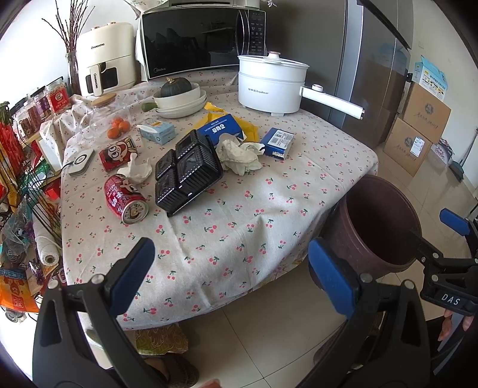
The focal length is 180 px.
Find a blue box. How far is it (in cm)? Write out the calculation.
Position in the image: (278, 143)
Edge pixels: (262, 138), (290, 148)
Size in the image = √((290 − 262)² + (148 − 138)²) = 30 px
True size ≈ 6.2 cm
Distance = focal length × true size / size in the image = 180 × 6.2 / 30 = 37.2 cm
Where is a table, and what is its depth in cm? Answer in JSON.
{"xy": [239, 239], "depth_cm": 23.7}
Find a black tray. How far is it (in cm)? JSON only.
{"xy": [187, 175], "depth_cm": 23.5}
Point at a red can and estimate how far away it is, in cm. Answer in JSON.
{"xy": [125, 198], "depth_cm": 23.5}
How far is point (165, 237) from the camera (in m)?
0.247
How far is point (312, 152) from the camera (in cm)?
38.3
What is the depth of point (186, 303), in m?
0.205
